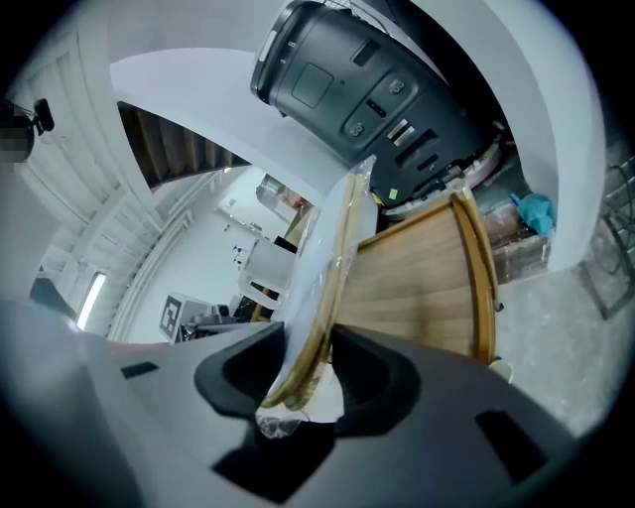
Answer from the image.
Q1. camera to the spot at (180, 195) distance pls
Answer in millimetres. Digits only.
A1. 2174

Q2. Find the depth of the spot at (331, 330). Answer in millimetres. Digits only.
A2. 87

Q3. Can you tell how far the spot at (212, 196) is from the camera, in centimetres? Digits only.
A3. 310.2

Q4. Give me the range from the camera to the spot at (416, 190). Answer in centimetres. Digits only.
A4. 59.2

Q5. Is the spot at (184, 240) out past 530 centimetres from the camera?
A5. no

